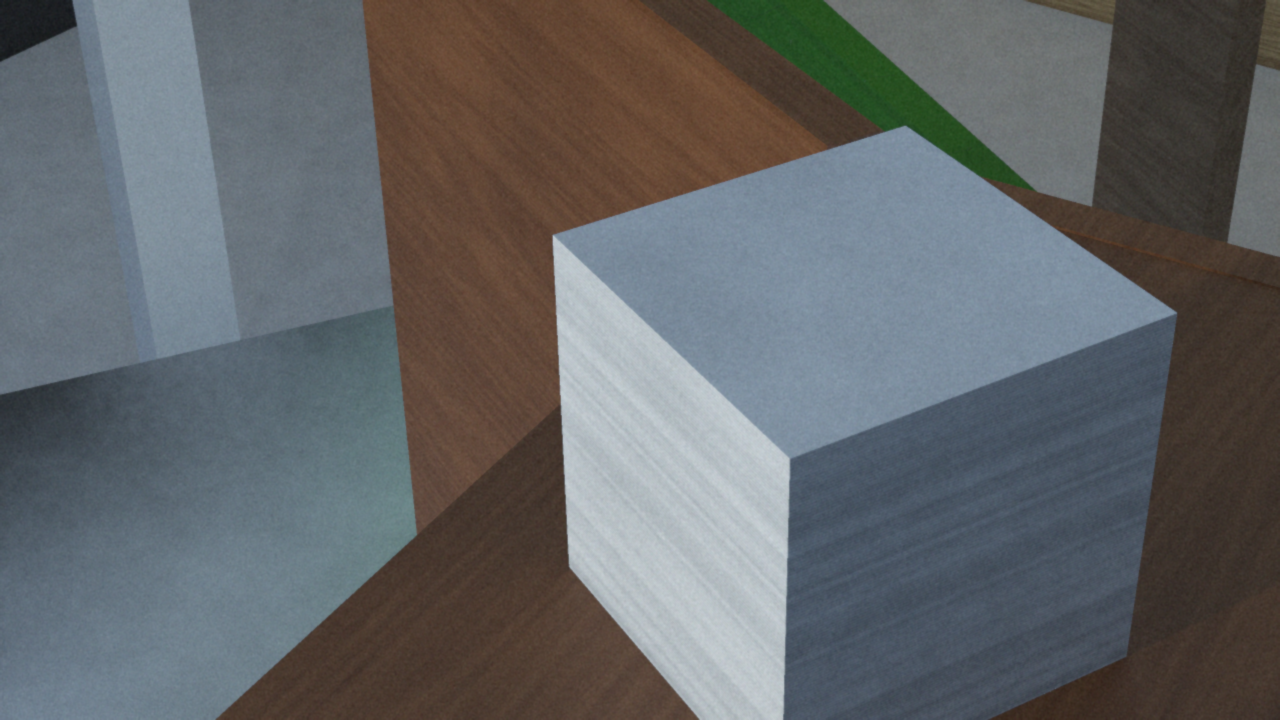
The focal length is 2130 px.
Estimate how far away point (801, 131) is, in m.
0.392
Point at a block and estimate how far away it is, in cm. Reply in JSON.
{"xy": [857, 439], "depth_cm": 22.6}
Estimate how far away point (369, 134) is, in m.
3.055
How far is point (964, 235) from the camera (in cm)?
25.8
